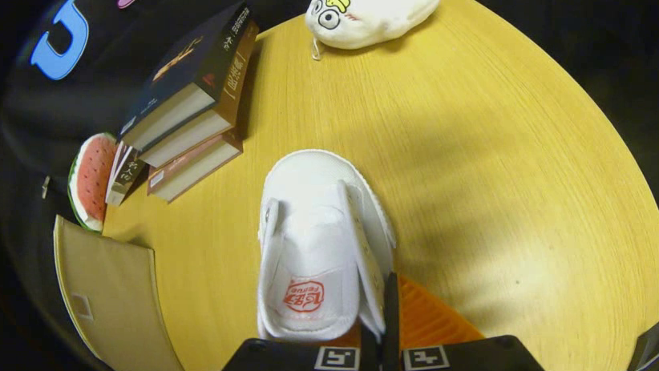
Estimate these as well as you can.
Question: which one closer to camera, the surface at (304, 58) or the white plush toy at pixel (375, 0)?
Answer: white plush toy at pixel (375, 0)

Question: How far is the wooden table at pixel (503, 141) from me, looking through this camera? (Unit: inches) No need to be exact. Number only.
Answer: 7

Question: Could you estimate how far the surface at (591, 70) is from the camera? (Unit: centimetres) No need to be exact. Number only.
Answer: 36

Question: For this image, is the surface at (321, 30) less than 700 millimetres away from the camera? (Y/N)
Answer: Y.

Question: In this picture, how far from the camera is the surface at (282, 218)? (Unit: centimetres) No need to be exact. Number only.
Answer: 17

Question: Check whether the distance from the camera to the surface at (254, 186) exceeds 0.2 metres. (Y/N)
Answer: Y.

